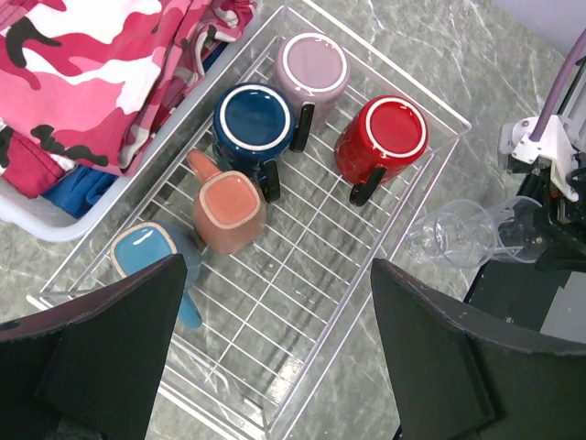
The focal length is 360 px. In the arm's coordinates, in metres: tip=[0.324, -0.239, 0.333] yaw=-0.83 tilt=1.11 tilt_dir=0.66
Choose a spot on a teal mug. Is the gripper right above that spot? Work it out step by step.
Teal mug: pixel (145, 243)
Where the gripper would land: (246, 289)
Error right in the picture: about -0.093 m
Error up in the picture: about 0.033 m
Picture right, in the arm's axes = (cos(yaw), sin(yaw)) = (cos(-0.83), sin(-0.83)) = (0.675, -0.738)
Picture up, in the arm's axes = (-sin(yaw), cos(yaw)) = (0.738, 0.675)
Move = error right * picture right + error up * picture up = -0.093 * (0.675, -0.738) + 0.033 * (0.738, 0.675) = (-0.038, 0.091) m
Target = tip + move = (0.324, -0.239) + (-0.038, 0.091) = (0.286, -0.148) m
Length of the move = sqrt((-0.038)^2 + 0.091^2) = 0.099 m
Lined up (within 0.02 m)? 0.099 >= 0.02, so no
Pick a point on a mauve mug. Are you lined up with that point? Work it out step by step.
Mauve mug: pixel (312, 68)
Where the gripper would land: (246, 289)
Error right in the picture: about 0.055 m
Error up in the picture: about 0.228 m
Picture right, in the arm's axes = (cos(yaw), sin(yaw)) = (cos(-0.83), sin(-0.83)) = (0.675, -0.738)
Picture up, in the arm's axes = (-sin(yaw), cos(yaw)) = (0.738, 0.675)
Move = error right * picture right + error up * picture up = 0.055 * (0.675, -0.738) + 0.228 * (0.738, 0.675) = (0.205, 0.113) m
Target = tip + move = (0.324, -0.239) + (0.205, 0.113) = (0.529, -0.126) m
Length of the move = sqrt(0.205^2 + 0.113^2) = 0.234 m
Lined up (within 0.02 m)? 0.234 >= 0.02, so no
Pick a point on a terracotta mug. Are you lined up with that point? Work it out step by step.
Terracotta mug: pixel (229, 206)
Where the gripper would land: (246, 289)
Error right in the picture: about -0.024 m
Error up in the picture: about 0.068 m
Picture right, in the arm's axes = (cos(yaw), sin(yaw)) = (cos(-0.83), sin(-0.83)) = (0.675, -0.738)
Picture up, in the arm's axes = (-sin(yaw), cos(yaw)) = (0.738, 0.675)
Move = error right * picture right + error up * picture up = -0.024 * (0.675, -0.738) + 0.068 * (0.738, 0.675) = (0.034, 0.064) m
Target = tip + move = (0.324, -0.239) + (0.034, 0.064) = (0.358, -0.175) m
Length of the move = sqrt(0.034^2 + 0.064^2) = 0.072 m
Lined up (within 0.02 m)? 0.072 >= 0.02, so no
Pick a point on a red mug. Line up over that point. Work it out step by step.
Red mug: pixel (385, 137)
Where the gripper would land: (246, 289)
Error right in the picture: about 0.135 m
Error up in the picture: about 0.157 m
Picture right, in the arm's axes = (cos(yaw), sin(yaw)) = (cos(-0.83), sin(-0.83)) = (0.675, -0.738)
Picture up, in the arm's axes = (-sin(yaw), cos(yaw)) = (0.738, 0.675)
Move = error right * picture right + error up * picture up = 0.135 * (0.675, -0.738) + 0.157 * (0.738, 0.675) = (0.207, 0.006) m
Target = tip + move = (0.324, -0.239) + (0.207, 0.006) = (0.531, -0.233) m
Length of the move = sqrt(0.207^2 + 0.006^2) = 0.207 m
Lined up already (within 0.02 m)? 0.207 >= 0.02, so no
